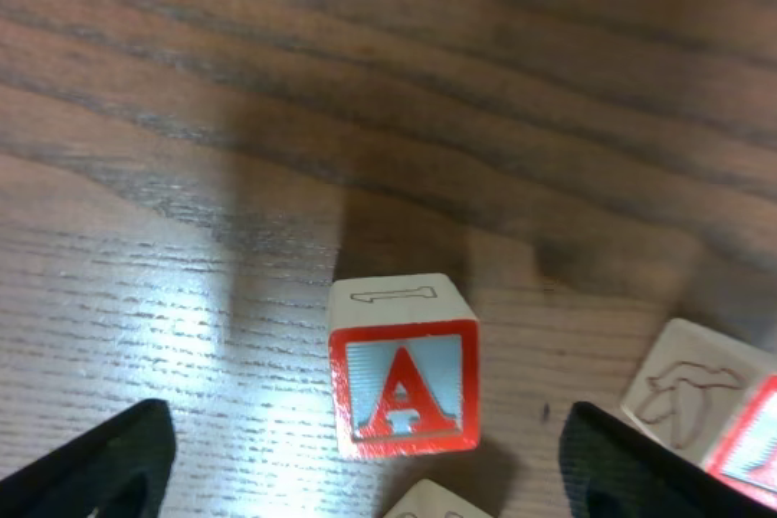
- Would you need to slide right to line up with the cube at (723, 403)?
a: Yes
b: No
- a
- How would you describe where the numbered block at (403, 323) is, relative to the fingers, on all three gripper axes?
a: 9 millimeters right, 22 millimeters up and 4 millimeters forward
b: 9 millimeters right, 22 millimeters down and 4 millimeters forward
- a
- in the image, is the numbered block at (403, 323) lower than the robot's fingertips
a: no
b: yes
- a
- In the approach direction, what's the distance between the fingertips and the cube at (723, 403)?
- 7 millimeters
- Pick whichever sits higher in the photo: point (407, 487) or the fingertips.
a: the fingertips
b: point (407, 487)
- a
